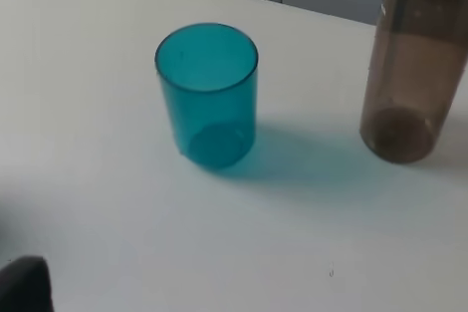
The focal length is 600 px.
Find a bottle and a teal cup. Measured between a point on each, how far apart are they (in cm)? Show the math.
Bottle: pixel (431, 29), depth ≈ 35.7 cm
Teal cup: pixel (207, 93), depth ≈ 39.2 cm
Gap across the image ≈ 14.0 cm
Depth gap = 39.2 - 35.7 = 3.5 cm
Distance = sqrt(gap across the image^2 + depth gap^2) = sqrt(14.0^2 + 3.5^2) = 14.4 cm
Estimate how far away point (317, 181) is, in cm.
46.7
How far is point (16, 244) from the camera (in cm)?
42.5
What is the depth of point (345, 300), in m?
0.410
